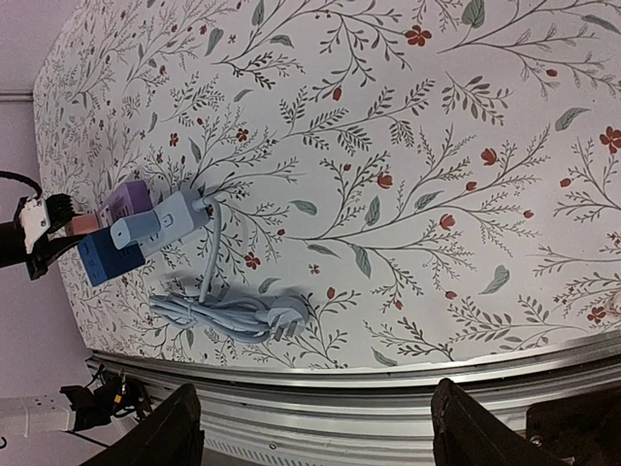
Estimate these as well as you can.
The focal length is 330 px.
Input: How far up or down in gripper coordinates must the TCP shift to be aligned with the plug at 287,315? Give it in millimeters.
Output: The up/down move of the end effector in its own frame that lines it up with the plug at 287,315 is 102 mm down.
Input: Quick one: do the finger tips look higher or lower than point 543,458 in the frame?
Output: The finger tips are higher in the frame.
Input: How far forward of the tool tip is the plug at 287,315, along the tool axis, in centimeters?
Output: About 16.9 cm, forward only.
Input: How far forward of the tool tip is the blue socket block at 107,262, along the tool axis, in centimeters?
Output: About 22.4 cm, forward only.
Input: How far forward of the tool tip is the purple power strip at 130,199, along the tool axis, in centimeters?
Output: About 28.4 cm, forward only.
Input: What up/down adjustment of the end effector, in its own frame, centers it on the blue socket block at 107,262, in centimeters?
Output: The TCP, moving up or down in the end effector's frame to center on the blue socket block at 107,262, needs to go 8.4 cm down.
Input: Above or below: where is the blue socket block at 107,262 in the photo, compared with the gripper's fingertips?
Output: In the photo, the blue socket block at 107,262 is above the gripper's fingertips.
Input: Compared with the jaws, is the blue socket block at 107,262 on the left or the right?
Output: Left for the blue socket block at 107,262.
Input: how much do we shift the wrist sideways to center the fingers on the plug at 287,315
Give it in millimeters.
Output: My estimate is 22 mm to the left.
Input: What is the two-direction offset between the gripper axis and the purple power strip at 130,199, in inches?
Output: Move 8.7 in to the left and 1.2 in down.
